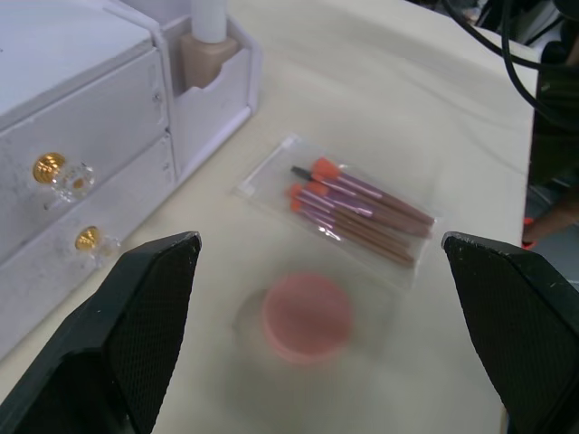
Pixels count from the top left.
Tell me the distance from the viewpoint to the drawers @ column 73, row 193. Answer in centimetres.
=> about 16.9cm
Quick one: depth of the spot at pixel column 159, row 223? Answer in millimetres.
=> about 252mm
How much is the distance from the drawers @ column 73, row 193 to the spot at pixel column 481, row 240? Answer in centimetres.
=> about 17.2cm
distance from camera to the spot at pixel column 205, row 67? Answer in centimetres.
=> about 26.4cm
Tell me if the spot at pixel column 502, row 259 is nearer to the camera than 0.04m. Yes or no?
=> no
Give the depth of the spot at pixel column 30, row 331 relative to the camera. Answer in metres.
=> about 0.187m
